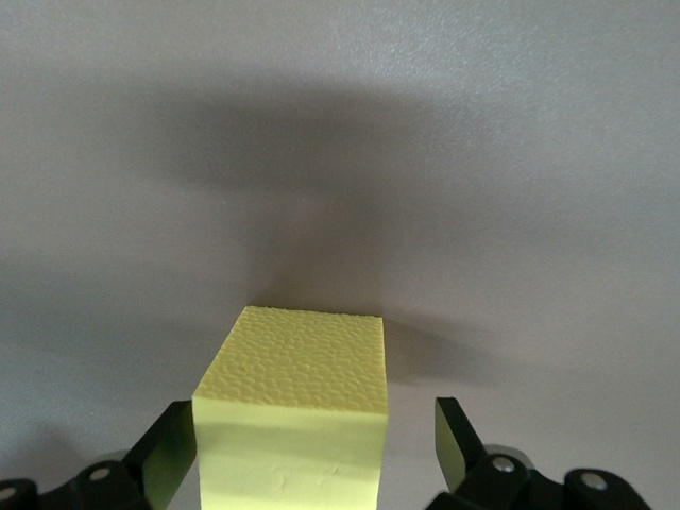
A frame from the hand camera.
wrist-cam fingertip alignment to the yellow block at pixel (291, 393) = left: 0.5 cm, up: 2.2 cm
measured depth of the yellow block at pixel (291, 393) = 12.6 cm
